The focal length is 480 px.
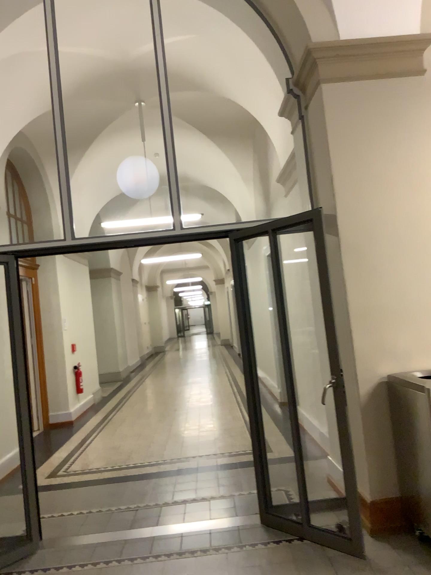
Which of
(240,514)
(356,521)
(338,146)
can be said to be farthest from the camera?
(240,514)

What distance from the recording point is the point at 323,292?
9.58 feet

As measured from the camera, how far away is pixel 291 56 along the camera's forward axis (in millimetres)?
3639

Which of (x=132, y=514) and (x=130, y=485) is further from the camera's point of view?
(x=130, y=485)

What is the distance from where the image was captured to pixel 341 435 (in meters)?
2.90

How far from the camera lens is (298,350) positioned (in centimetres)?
413

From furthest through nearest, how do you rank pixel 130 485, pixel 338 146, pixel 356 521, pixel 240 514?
pixel 130 485
pixel 240 514
pixel 338 146
pixel 356 521

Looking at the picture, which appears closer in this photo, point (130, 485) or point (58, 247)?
point (58, 247)

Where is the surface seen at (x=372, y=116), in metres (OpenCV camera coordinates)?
(1.08, -1.13, 3.29)

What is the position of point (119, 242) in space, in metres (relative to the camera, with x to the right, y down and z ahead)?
(-0.73, -0.30, 3.68)

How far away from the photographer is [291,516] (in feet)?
10.5

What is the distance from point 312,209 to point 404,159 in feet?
2.63

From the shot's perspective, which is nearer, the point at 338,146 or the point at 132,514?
the point at 338,146

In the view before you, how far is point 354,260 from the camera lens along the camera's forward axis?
321 centimetres

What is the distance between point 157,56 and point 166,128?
594 millimetres

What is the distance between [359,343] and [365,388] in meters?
0.30

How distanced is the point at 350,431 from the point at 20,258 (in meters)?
2.66

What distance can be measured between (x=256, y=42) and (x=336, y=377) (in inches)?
117

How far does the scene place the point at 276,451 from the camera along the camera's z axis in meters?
4.55

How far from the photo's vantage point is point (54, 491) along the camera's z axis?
437cm

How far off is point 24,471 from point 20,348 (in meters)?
0.88

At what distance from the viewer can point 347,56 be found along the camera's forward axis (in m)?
3.27

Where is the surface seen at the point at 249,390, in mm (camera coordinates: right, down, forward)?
(256, 810, 3545)
